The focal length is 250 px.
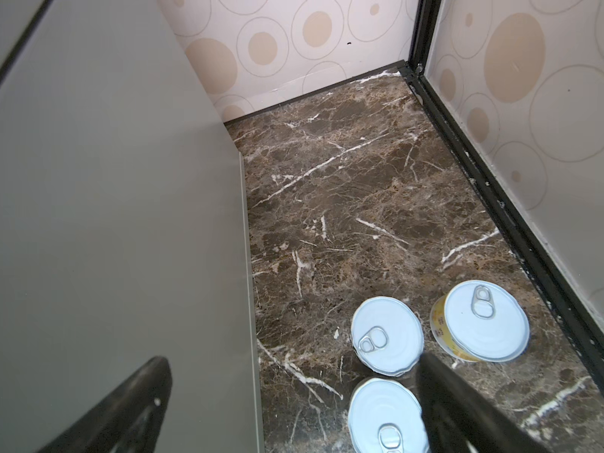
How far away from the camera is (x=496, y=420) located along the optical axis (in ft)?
0.212

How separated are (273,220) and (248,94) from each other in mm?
311

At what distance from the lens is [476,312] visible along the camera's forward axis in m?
0.277

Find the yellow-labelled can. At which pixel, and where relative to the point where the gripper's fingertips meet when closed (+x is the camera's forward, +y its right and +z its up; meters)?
(486, 319), offset (0.178, 0.196, -0.041)

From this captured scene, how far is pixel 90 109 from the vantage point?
0.160 metres

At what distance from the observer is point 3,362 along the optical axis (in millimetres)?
92

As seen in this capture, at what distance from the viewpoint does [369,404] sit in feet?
0.856

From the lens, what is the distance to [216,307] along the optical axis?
10.71 inches

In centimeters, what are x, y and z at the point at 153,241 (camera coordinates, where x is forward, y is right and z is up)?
(19.4, -11.7, -1.1)

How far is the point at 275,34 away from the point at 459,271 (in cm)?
50.3

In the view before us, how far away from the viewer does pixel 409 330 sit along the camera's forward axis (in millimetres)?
280

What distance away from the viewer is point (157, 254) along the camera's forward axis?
0.197 meters

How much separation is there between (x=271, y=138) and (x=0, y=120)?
17.45 inches

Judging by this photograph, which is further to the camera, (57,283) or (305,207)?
(305,207)

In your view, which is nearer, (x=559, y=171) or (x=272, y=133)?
(x=559, y=171)

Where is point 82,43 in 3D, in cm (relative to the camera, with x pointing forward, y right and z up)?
(16.5, -14.9, 11.6)

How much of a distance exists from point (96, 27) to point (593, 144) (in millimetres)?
493
